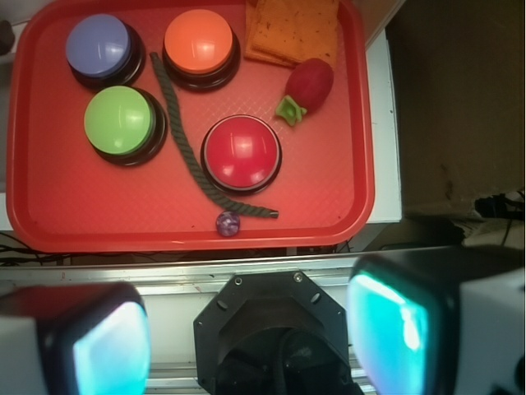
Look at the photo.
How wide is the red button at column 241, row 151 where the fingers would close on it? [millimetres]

79 mm.

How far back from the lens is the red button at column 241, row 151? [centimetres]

27 cm.

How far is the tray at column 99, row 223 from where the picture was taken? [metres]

0.29 m.

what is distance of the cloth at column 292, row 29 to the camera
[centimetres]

30 cm.

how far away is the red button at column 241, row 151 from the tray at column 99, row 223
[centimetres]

17 cm.

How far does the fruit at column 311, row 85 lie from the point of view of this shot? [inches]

11 in.

